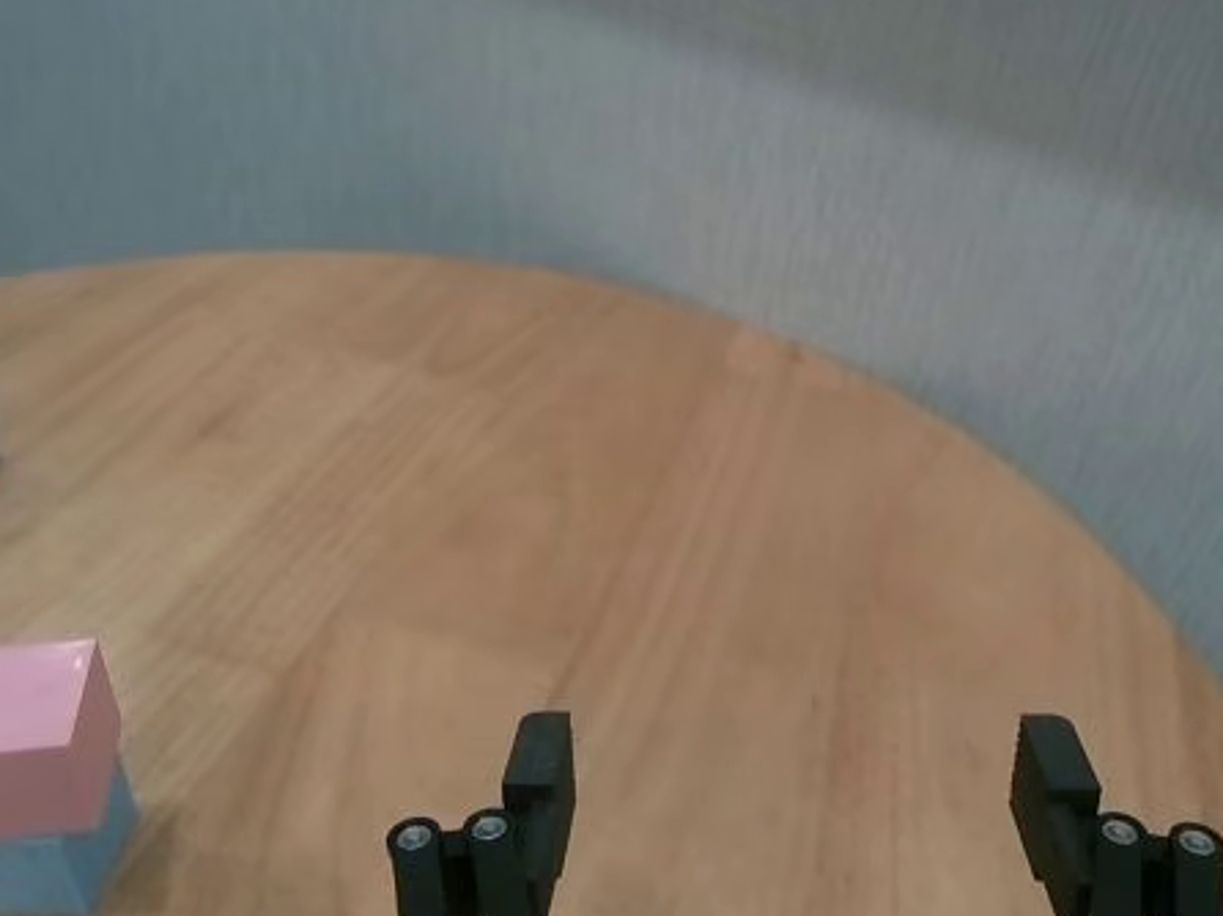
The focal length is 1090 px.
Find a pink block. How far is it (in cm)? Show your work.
Pixel: (15, 741)
Edge pixels: (3, 649), (19, 838)
Size in pixels = sqrt((19 - 3)^2 + (838 - 649)^2) = 190 px
Physical size ≈ 4.0 cm
Distance = focal length * physical size / size in pixels = 1090 * 4.0 / 190 = 22.9 cm
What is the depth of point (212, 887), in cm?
26.1
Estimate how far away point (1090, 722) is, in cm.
34.4
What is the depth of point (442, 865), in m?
0.132
